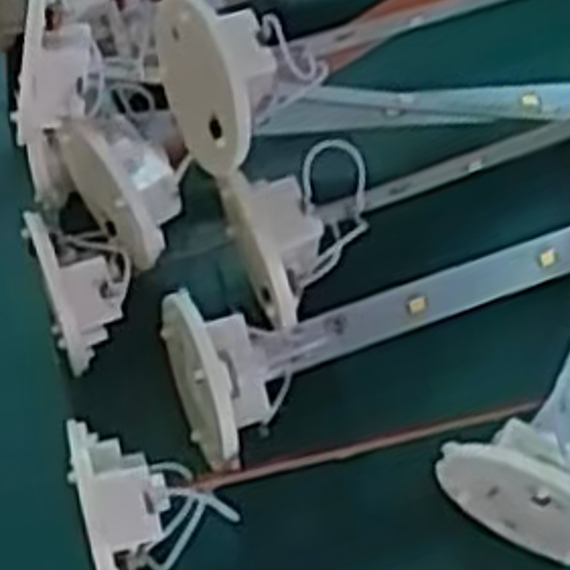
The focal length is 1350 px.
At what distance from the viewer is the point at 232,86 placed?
0.273 meters

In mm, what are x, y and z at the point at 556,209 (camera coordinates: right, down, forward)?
(63, -18, 320)

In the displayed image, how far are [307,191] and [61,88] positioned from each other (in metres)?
0.058

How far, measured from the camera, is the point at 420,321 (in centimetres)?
31.3

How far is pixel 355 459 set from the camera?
287 millimetres

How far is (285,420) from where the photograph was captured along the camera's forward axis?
1.000 ft

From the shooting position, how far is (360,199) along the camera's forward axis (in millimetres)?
296

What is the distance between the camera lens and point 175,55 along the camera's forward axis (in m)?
0.285

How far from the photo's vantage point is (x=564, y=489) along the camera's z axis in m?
0.265

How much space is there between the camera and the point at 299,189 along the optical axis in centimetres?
28.8

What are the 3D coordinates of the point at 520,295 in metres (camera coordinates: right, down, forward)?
(0.054, 0.002, 0.318)

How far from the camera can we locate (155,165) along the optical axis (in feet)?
0.982

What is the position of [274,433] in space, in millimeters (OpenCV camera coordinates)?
(-2, 32, 303)
